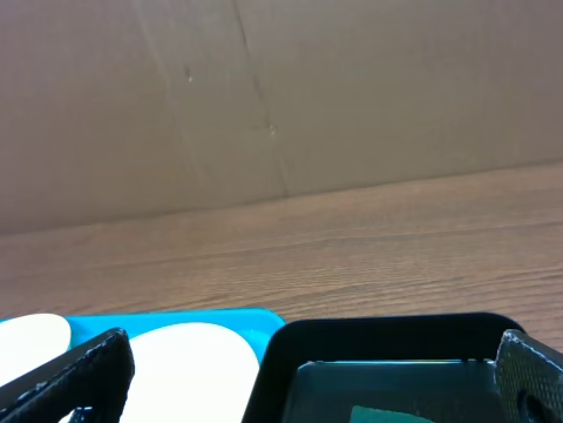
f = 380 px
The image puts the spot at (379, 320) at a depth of 29.6 cm.
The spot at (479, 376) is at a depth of 26.9 cm.
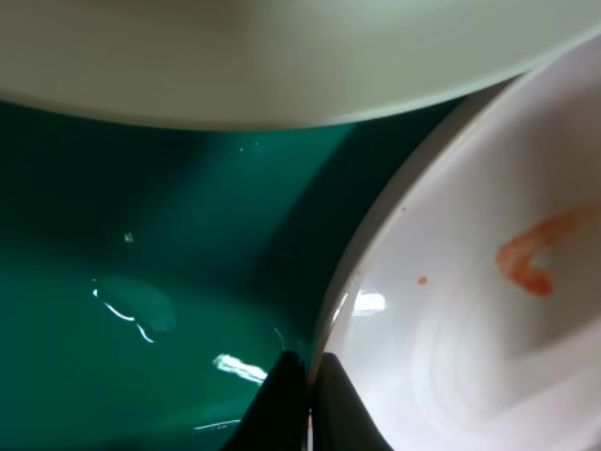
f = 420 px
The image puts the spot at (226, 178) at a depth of 8.5 cm.
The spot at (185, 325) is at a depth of 10.4 cm.
